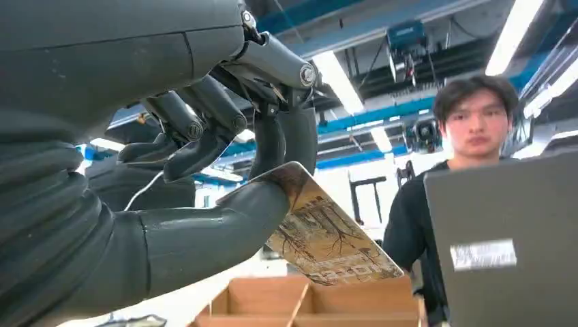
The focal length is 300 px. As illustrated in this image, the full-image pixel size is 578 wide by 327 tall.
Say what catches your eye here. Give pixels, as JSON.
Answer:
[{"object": "card", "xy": [328, 239]}]

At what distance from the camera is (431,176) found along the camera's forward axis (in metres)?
0.34

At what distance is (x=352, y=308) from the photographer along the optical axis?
253 mm

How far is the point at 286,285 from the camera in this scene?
28.6cm
